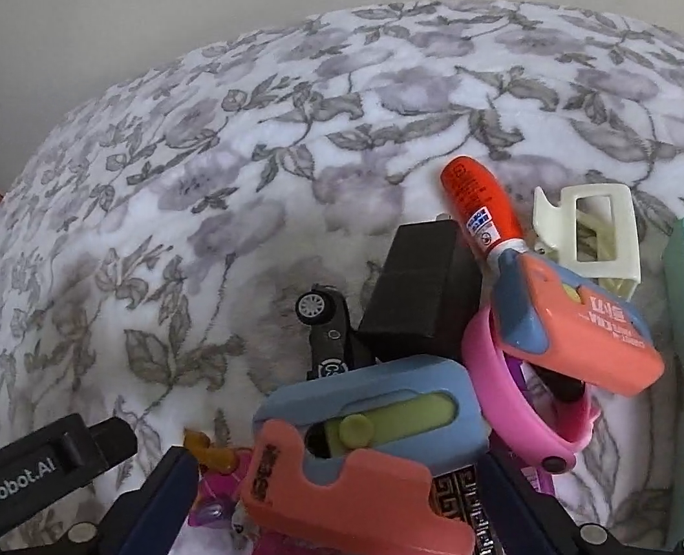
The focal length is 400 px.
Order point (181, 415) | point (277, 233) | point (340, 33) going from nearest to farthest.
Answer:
point (181, 415), point (277, 233), point (340, 33)

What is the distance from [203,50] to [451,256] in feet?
1.640

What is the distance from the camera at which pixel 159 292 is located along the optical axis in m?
0.229

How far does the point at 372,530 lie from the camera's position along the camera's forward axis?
88 mm

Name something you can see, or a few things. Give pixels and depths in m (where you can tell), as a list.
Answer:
- teal-rimmed tray [679, 338]
- matte black box [417, 293]: 0.132 m
- patterned metal lighter [482, 552]: 0.101 m
- black toy car [326, 332]: 0.145 m
- pink wristband [514, 397]: 0.106 m
- orange tube [482, 201]: 0.166 m

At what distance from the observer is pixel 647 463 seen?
0.107 meters

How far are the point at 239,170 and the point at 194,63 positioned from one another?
29.8 cm

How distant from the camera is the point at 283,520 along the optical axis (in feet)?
0.301

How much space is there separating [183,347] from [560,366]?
7.10 inches

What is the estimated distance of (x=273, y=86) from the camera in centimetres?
32.0

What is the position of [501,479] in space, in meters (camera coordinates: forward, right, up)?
(0.086, 0.042, -0.050)

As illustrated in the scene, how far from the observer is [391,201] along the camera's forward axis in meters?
0.208

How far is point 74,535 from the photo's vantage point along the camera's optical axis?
0.055m

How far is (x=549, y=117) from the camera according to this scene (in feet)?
0.675

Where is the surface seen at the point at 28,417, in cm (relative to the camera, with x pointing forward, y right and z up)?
(21.8, -24.0, -9.6)

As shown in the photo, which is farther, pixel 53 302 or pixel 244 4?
pixel 244 4

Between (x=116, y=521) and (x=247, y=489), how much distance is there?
0.041 m

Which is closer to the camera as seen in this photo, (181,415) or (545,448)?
(545,448)
